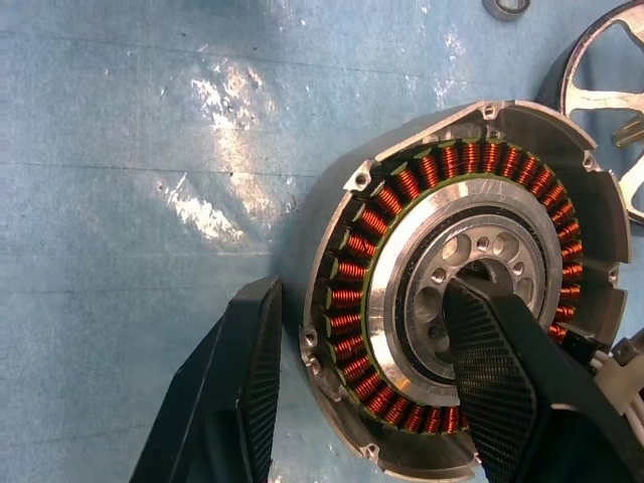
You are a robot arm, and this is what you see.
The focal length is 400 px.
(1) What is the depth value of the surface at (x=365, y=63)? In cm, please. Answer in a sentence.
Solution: The surface at (x=365, y=63) has a depth from the camera of 12.0 cm.
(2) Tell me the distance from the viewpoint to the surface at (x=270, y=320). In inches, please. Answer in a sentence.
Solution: Looking through the camera, the surface at (x=270, y=320) is about 3.2 in away.
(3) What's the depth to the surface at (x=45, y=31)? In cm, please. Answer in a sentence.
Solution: The z-distance from the camera to the surface at (x=45, y=31) is 9.8 cm.
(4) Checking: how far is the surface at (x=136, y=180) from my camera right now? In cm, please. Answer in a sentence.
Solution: The camera sees the surface at (x=136, y=180) at a depth of 10.3 cm.
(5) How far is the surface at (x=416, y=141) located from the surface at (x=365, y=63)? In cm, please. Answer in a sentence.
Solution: The Euclidean distance from the surface at (x=416, y=141) to the surface at (x=365, y=63) measures 4.0 cm.
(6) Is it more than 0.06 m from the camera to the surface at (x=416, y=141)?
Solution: yes
